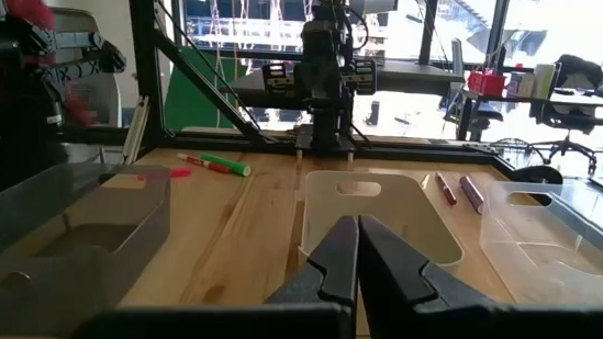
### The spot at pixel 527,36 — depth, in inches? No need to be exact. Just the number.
121

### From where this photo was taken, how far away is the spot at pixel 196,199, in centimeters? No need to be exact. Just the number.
55

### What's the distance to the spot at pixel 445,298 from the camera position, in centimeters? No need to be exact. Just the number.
6

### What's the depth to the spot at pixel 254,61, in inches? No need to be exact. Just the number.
135

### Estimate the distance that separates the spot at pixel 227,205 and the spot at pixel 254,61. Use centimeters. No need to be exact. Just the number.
312

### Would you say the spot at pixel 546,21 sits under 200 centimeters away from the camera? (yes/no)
No.

